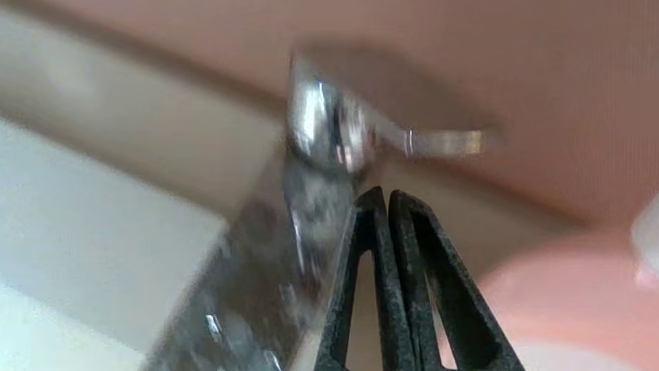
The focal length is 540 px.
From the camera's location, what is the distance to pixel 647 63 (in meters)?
0.210

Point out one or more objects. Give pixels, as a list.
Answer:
- chrome faucet (266, 290)
- pink soap pump bottle (651, 358)

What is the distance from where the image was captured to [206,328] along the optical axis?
0.405ft

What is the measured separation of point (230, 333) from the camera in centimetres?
12.3

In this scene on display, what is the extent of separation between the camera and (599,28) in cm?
21.1

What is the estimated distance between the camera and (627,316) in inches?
5.69
